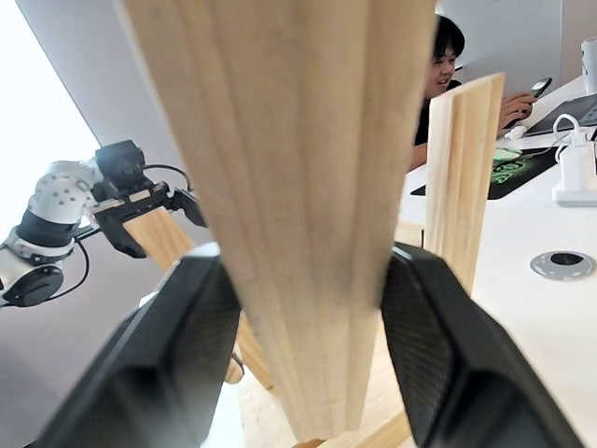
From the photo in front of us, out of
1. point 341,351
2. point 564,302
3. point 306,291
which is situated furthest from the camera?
point 564,302

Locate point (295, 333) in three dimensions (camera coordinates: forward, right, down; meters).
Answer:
(0.089, -0.003, 0.030)

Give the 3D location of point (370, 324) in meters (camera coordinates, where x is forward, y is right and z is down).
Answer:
(0.090, 0.021, 0.028)

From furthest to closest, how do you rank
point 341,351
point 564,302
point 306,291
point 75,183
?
point 75,183 > point 564,302 > point 341,351 > point 306,291

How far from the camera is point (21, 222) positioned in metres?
0.346

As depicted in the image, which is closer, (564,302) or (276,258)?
(276,258)

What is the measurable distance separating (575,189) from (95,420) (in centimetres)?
55.1

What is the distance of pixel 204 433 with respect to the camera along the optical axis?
70mm

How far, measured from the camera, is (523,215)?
43.5 cm

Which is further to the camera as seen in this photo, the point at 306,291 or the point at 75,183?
the point at 75,183

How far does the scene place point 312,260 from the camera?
0.225 feet

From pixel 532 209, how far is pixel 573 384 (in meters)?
0.323

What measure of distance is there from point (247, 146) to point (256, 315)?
5.0 cm

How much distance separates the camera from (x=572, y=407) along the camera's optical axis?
190 millimetres

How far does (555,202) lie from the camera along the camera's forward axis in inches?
16.82

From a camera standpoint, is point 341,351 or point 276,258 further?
point 341,351

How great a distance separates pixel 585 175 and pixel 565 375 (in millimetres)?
322

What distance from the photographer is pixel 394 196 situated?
0.197 ft

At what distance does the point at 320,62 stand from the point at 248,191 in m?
0.026

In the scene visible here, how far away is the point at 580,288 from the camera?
274mm

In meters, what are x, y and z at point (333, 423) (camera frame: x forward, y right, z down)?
(0.136, 0.014, 0.089)

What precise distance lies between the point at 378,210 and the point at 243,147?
3.1 centimetres

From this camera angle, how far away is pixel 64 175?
0.335 m
